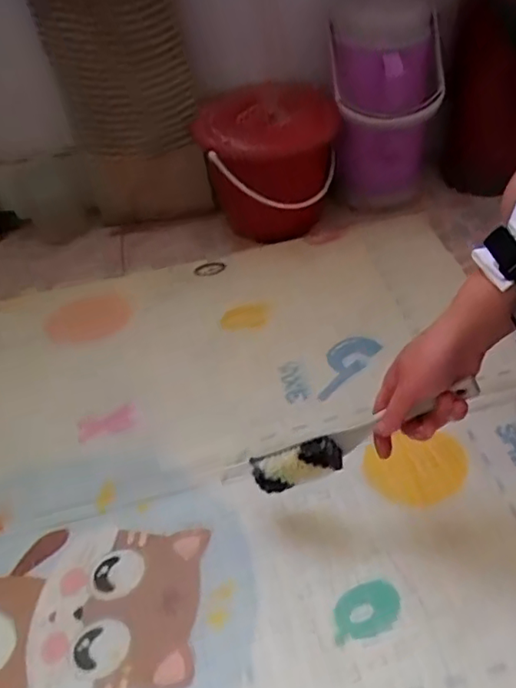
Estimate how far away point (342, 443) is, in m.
0.534
